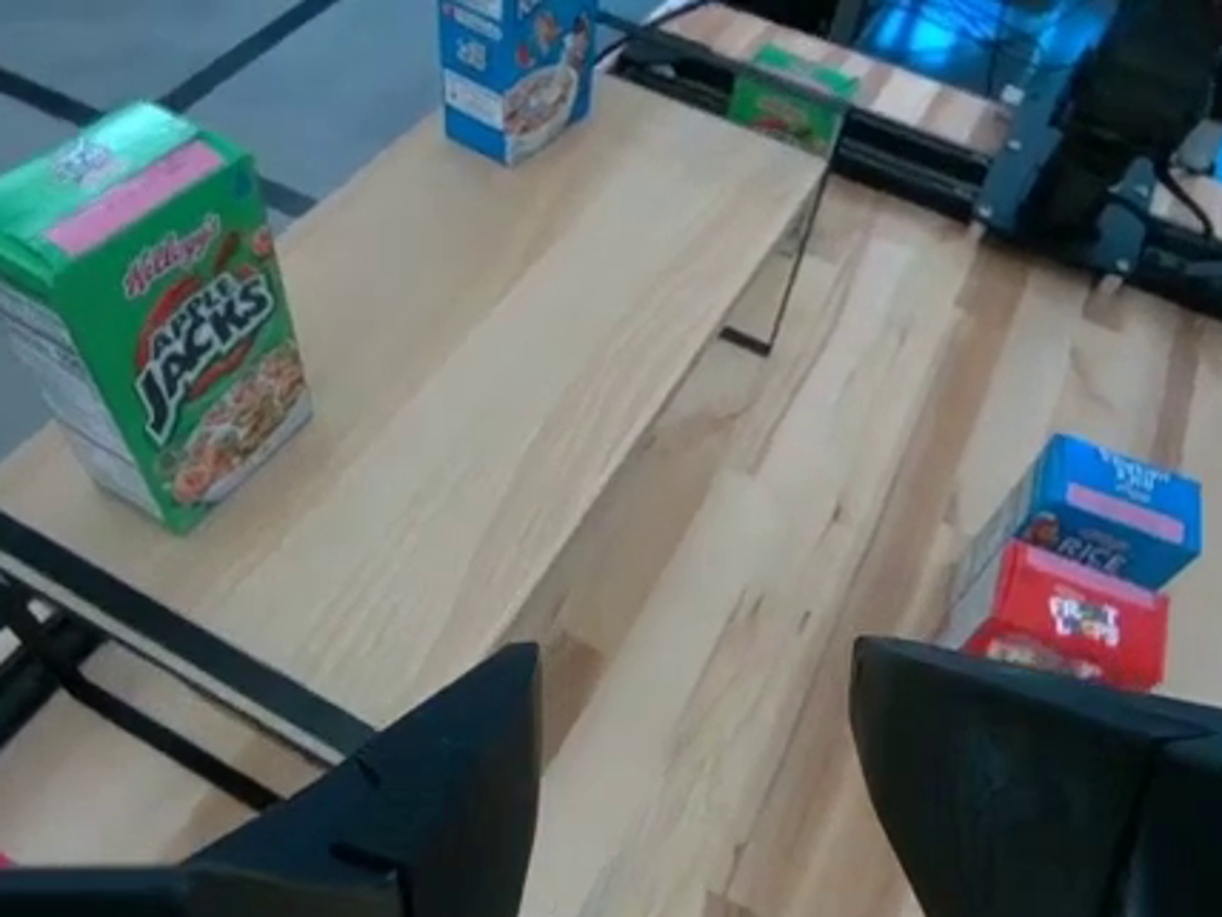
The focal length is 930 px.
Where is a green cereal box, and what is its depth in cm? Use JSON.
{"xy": [109, 238], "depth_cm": 24.0}
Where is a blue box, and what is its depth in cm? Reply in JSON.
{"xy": [518, 44], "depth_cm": 42.3}
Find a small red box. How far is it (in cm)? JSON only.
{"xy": [1049, 615], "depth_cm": 38.8}
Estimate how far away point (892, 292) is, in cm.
69.0
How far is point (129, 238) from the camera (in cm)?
24.5
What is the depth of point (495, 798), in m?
0.080
